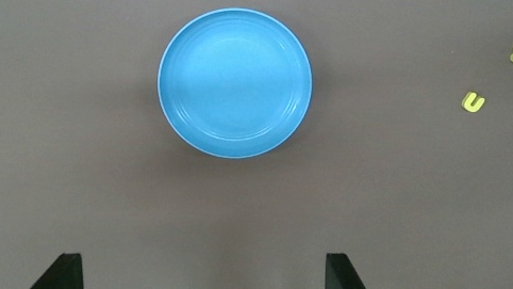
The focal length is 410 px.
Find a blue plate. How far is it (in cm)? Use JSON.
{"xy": [235, 82], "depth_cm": 54.6}
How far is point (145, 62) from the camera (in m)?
0.543
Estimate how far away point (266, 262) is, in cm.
62.8
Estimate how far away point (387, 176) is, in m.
0.590
